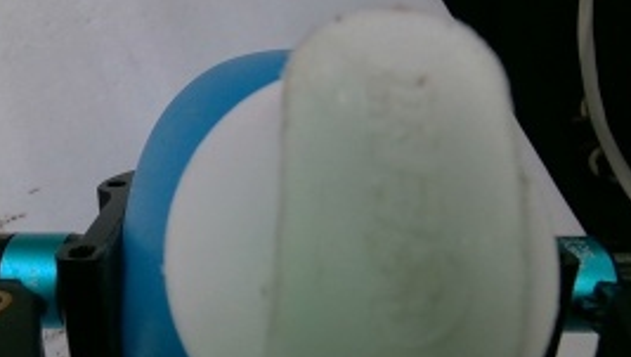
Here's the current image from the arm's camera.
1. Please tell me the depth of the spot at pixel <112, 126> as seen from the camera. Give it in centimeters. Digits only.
23.3
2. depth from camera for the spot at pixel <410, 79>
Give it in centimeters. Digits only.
6.3
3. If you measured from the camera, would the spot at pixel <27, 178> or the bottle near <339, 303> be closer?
bottle near <339, 303>
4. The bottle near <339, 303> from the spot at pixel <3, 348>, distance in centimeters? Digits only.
4.3
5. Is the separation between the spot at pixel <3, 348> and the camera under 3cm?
No.
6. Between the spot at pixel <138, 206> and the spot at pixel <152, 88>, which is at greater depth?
spot at pixel <152, 88>
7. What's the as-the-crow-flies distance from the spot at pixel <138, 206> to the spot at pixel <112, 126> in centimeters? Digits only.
16.7
